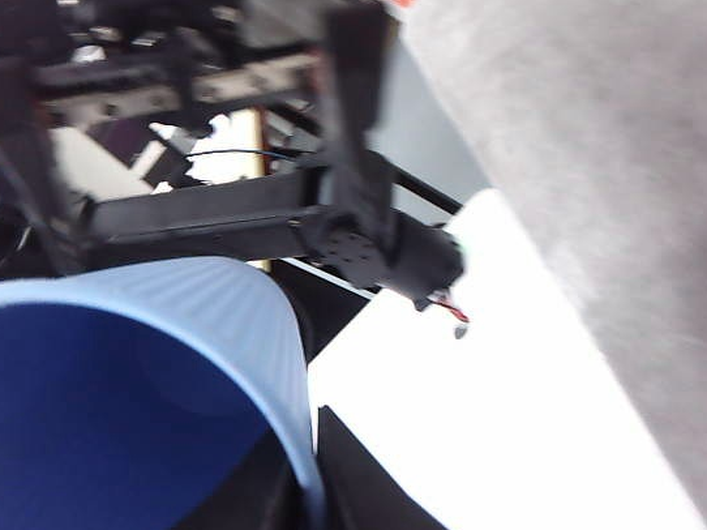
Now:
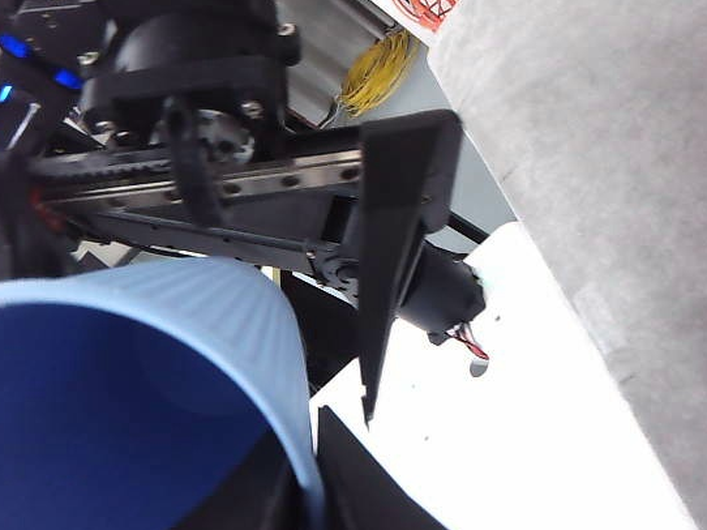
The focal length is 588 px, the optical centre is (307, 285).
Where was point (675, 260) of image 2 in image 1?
[642, 214]
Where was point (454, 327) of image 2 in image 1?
[435, 292]
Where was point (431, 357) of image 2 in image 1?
[416, 323]
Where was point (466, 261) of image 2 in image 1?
[444, 229]
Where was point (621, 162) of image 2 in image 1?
[590, 124]
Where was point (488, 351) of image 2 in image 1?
[468, 314]
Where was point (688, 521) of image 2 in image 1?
[661, 460]
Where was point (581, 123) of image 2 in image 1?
[551, 88]
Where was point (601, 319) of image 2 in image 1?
[575, 276]
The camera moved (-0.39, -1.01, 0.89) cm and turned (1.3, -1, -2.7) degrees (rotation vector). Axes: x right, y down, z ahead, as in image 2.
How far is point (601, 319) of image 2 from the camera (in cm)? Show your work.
Same point in image 1: (575, 276)
Lens distortion: small
Without the rotation = (575, 276) rotated by (-1.3, 1, 2.7) degrees = (587, 302)
Parallax in y = 302 - 319 = -17 px
Pixels from centre = 302 - 285 = 17 px
Depth = (focal length * move down - pixels from centre * move ahead) / parallax = (588 * (-1.01) - 17 * 0.89) / (-17) = (-593.88 - 15.13) / (-17) = -609.01 / (-17) = 35.8 cm
